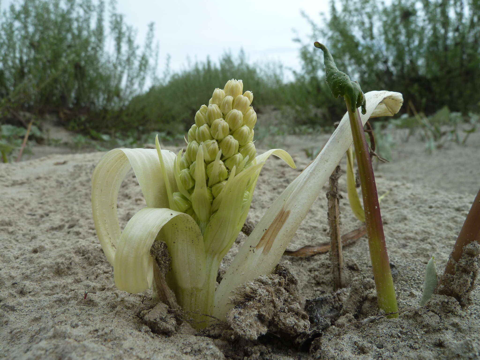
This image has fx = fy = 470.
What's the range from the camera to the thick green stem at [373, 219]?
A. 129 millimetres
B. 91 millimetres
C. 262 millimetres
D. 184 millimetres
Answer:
D.
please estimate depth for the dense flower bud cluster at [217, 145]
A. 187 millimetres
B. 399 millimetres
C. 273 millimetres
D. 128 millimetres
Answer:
A.
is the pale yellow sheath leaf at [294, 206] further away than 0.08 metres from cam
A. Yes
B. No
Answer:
A.
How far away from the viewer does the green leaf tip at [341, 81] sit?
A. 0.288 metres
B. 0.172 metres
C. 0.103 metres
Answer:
B.
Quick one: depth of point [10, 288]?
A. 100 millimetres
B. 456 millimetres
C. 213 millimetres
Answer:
C.
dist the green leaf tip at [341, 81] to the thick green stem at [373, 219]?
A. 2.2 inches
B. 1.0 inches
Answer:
A.
